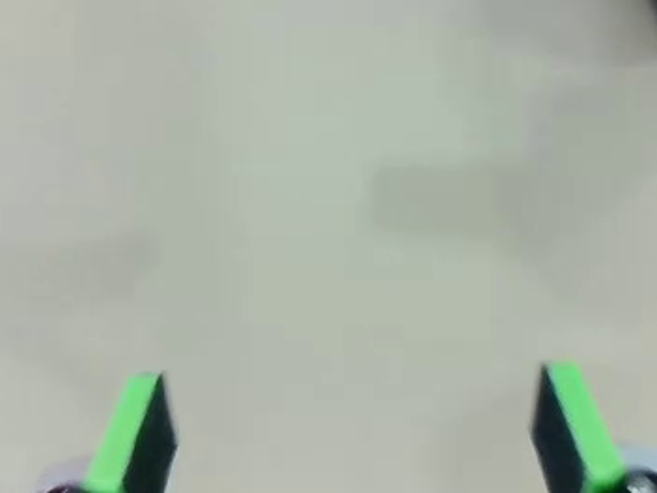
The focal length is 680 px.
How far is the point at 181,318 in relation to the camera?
0.359 metres

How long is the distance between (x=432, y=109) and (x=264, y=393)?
0.175 m

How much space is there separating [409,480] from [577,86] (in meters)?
0.228

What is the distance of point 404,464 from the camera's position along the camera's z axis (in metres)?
0.362

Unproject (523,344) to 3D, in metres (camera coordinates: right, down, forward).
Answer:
(0.098, 0.050, 0.330)

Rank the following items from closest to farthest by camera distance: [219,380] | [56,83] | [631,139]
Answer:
1. [631,139]
2. [56,83]
3. [219,380]

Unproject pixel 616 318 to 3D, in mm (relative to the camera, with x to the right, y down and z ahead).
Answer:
(144, 38, 318)

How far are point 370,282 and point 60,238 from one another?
0.174 metres

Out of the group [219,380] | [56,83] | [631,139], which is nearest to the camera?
[631,139]

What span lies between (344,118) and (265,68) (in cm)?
4.5

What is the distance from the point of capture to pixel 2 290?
37.9 cm

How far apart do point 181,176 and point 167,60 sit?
0.194ft

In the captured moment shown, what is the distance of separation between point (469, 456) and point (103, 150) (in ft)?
0.839

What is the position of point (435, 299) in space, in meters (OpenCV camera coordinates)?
(0.053, 0.027, 0.331)

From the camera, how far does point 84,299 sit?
1.209 ft

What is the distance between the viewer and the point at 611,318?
0.318 meters

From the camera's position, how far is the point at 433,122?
0.308 m

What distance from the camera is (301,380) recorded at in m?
0.357

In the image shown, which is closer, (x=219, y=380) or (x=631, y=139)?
(x=631, y=139)

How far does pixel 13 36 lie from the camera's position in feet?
1.094

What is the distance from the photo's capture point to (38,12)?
0.327 meters

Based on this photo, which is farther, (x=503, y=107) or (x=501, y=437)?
(x=501, y=437)

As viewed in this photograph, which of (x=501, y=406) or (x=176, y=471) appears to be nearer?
(x=501, y=406)
